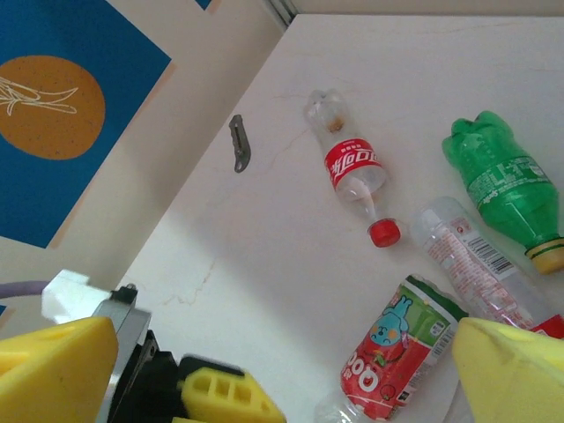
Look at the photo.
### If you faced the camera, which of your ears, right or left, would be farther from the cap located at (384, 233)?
Right

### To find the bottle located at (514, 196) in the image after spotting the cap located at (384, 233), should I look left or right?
Right

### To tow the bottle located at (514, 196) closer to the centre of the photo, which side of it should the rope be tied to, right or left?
Left

